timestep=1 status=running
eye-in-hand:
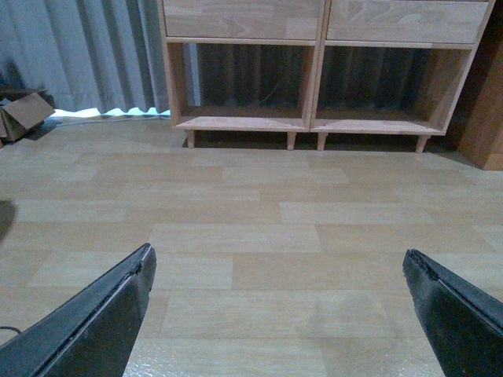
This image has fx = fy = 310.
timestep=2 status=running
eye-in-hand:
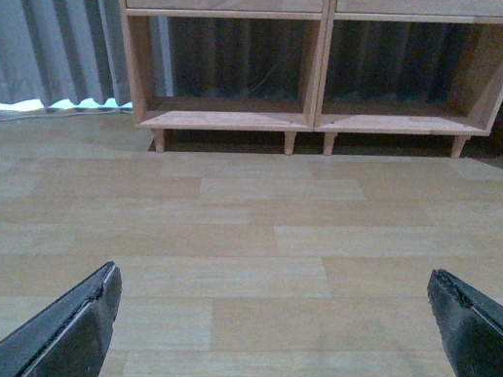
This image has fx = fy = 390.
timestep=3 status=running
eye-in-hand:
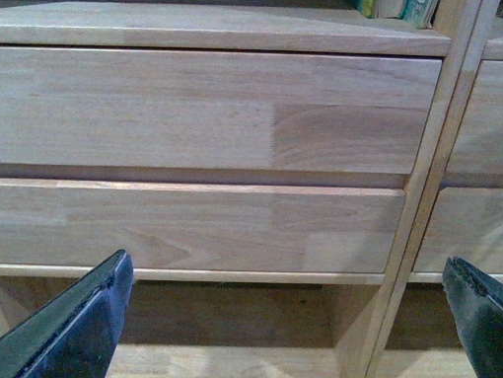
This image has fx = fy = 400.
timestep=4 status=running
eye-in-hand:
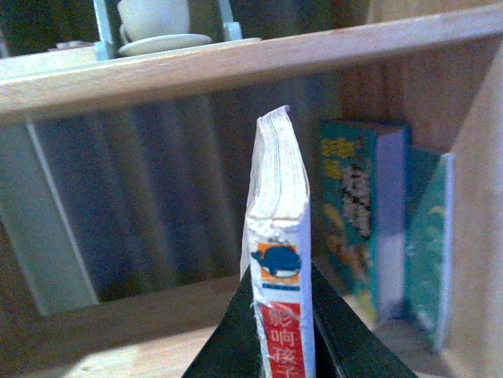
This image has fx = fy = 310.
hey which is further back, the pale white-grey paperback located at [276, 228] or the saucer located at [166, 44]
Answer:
The saucer.
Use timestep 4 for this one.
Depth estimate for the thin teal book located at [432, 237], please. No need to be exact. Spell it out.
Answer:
Twelve inches.
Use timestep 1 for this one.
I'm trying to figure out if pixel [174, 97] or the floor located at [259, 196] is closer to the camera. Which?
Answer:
The floor located at [259, 196].
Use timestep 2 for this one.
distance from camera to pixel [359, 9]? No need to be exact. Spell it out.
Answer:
Forty-six inches.
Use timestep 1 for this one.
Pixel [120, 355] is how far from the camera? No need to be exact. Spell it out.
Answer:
Three inches.
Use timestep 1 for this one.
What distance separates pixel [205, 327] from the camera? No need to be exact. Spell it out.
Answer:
Twenty-six inches.
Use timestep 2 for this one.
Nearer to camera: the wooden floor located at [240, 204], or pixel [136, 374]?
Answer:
Pixel [136, 374].
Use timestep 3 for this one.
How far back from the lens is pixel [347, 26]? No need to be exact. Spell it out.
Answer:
Sixteen inches.
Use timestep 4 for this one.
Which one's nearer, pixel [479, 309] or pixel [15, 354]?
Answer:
Pixel [479, 309].
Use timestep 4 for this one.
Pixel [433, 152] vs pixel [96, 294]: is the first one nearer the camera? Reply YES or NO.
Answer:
YES.
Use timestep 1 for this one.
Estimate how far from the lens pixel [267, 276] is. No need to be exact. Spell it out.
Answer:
Thirty-one inches.
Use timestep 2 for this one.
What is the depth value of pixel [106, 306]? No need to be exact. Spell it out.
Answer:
Four inches.
